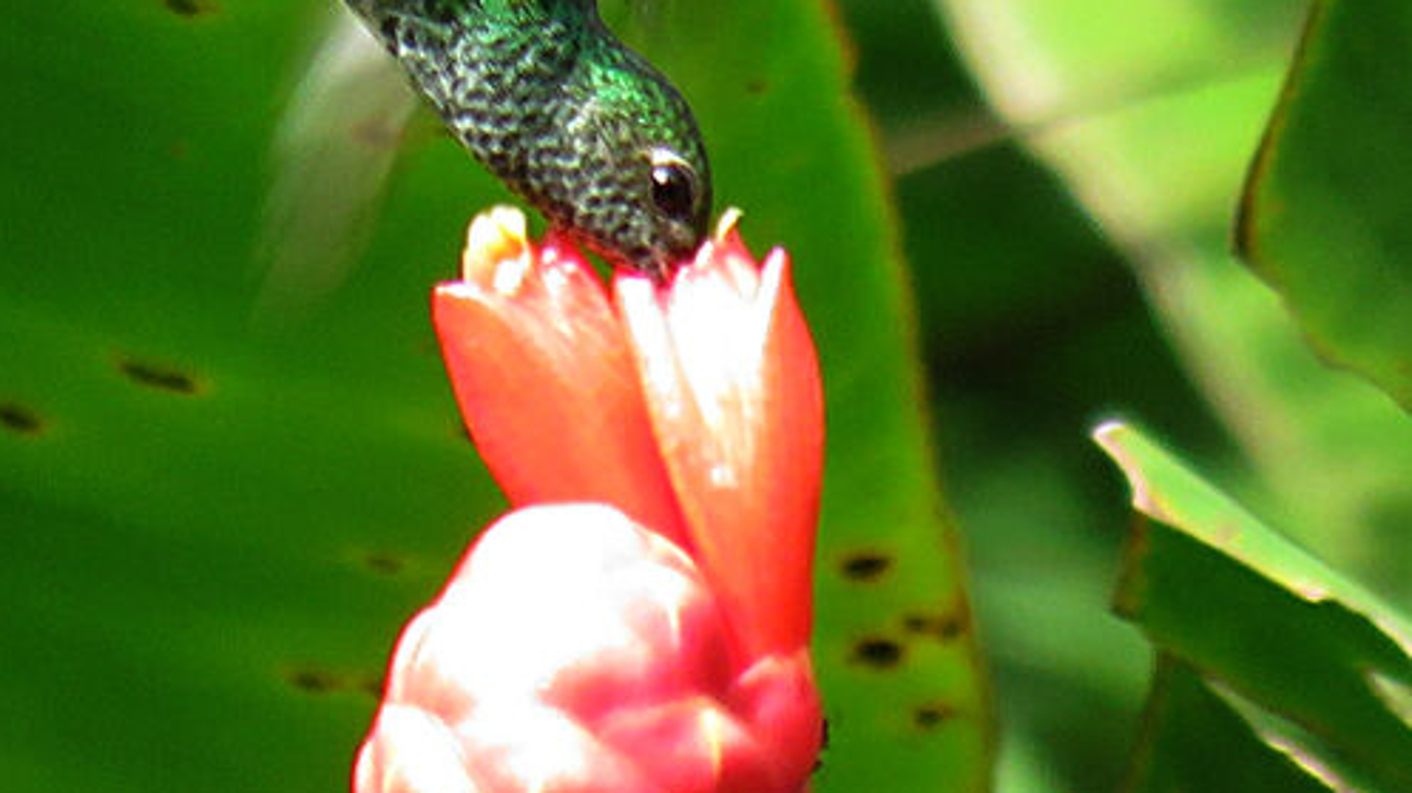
the orange flower petal @ 740,427 measured width - 11 millimetres.
the orange flower petal @ 740,427 distance to camera - 303 millimetres.
